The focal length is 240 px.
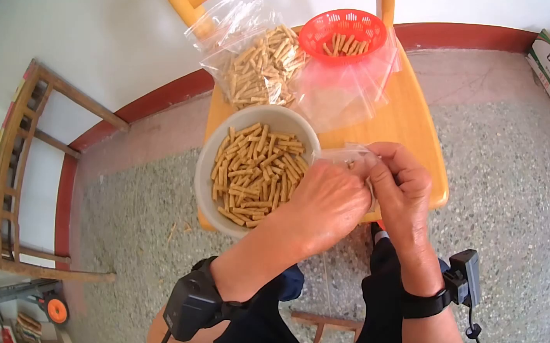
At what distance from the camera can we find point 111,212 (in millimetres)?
1067

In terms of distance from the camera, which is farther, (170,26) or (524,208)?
(170,26)

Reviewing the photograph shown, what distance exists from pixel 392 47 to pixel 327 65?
0.437 ft

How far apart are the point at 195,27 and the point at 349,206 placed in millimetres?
438

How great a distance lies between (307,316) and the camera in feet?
2.086

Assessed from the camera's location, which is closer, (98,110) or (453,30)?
(453,30)

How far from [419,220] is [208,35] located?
0.493 m

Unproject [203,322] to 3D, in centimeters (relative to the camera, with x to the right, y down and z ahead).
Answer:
(-6.5, 12.4, 16.4)

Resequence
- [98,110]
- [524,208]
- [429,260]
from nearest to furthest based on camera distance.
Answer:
[429,260] → [524,208] → [98,110]

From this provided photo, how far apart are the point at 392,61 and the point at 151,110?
119.0 centimetres

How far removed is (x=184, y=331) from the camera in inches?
6.22

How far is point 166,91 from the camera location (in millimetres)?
1029

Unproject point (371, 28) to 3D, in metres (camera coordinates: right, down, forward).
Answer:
(0.177, -0.286, 0.381)

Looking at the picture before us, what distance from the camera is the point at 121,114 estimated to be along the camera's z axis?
1.115 m

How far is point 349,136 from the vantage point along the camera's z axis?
1.153 feet

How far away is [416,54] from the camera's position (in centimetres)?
78.0

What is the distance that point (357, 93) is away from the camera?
372 mm

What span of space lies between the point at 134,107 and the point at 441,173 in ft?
4.344

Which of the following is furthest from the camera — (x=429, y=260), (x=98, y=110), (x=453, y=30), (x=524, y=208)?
(x=98, y=110)

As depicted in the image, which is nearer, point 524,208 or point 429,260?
point 429,260

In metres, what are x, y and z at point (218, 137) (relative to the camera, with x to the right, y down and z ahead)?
(-0.090, -0.054, 0.373)

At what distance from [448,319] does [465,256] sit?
0.078m

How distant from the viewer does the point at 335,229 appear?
19.6 cm
